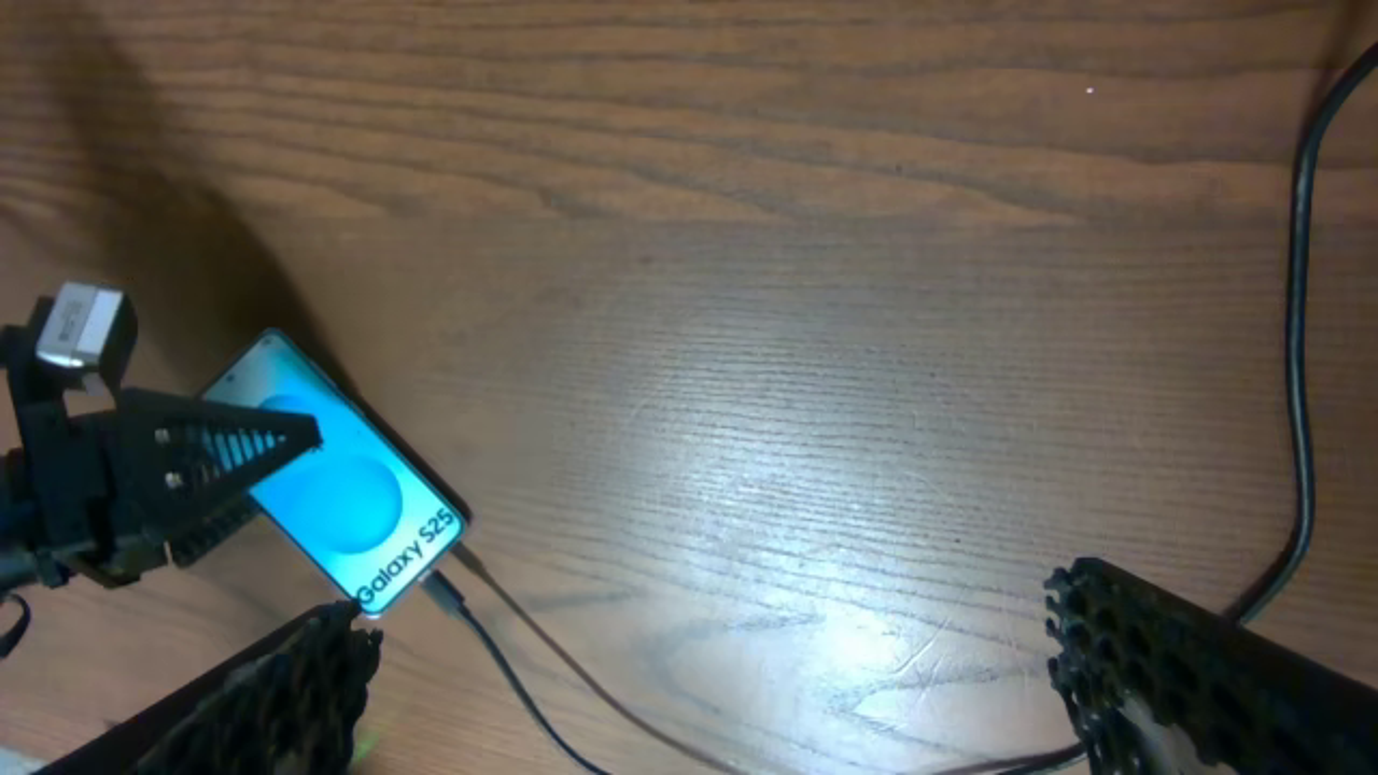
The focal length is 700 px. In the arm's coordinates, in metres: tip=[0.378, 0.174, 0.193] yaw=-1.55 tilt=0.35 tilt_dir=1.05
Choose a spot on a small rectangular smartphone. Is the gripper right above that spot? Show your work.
Small rectangular smartphone: pixel (371, 515)
Going straight down, the gripper lands at: (834, 352)
Offset right in the picture ≈ -0.223 m
Offset up in the picture ≈ -0.096 m
Picture right, in the arm's axes = (cos(yaw), sin(yaw)) = (cos(-1.55), sin(-1.55)) = (0.021, -1.000)
Picture up, in the arm's axes = (-sin(yaw), cos(yaw)) = (1.000, 0.021)
Move = offset right × picture right + offset up × picture up = -0.223 × (0.021, -1.000) + (-0.096) × (1.000, 0.021) = (-0.101, 0.221) m
New position = tip + move = (0.378, 0.174) + (-0.101, 0.221) = (0.277, 0.395) m
Distance to move = √((-0.101)² + 0.221²) = 0.243 m
Lined up (within 0.02 m)? 0.243 ≥ 0.02, so no
